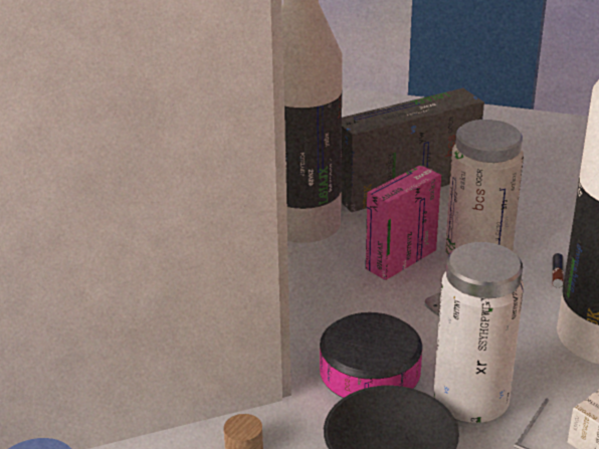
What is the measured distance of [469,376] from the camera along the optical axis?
2.603 ft

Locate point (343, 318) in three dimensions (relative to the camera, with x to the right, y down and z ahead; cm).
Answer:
(3.7, 8.0, 88.5)

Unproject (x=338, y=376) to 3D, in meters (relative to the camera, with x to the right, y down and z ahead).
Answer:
(0.031, 0.122, 0.839)

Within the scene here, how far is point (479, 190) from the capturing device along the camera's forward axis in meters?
0.947

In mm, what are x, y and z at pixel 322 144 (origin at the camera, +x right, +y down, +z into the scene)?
(21, -76, 992)

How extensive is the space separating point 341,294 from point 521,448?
243mm

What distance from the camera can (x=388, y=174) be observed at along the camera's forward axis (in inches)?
42.92

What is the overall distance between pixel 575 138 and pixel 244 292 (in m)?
0.597

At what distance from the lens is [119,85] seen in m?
0.665

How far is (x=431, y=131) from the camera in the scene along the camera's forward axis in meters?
1.088

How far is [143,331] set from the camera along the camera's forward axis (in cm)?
77.0

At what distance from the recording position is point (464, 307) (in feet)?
2.503

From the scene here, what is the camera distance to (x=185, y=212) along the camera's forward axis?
2.393 feet

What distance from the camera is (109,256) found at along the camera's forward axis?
2.387 feet
